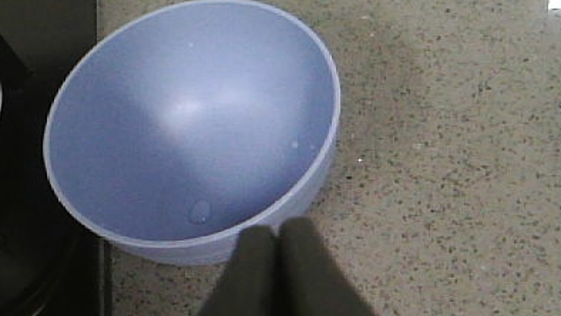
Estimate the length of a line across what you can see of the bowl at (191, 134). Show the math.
Real size ≈ 14.6 cm
Edge pixels: (65, 207), (327, 52)
Size in pixels = sqrt((327 - 65)^2 + (207 - 52)^2) = 304 px
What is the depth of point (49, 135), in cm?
34.6
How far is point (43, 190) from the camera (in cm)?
41.3
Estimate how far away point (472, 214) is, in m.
0.364
